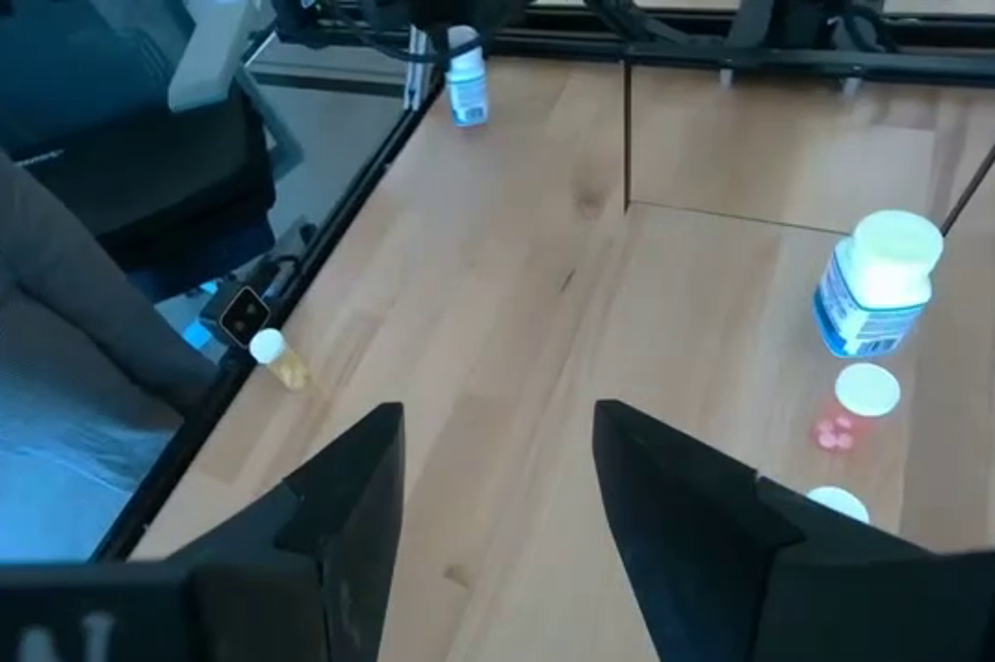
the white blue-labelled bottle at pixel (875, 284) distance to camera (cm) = 31.5
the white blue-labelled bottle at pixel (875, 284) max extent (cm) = 9.0
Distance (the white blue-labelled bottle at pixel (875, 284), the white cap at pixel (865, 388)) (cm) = 6.0
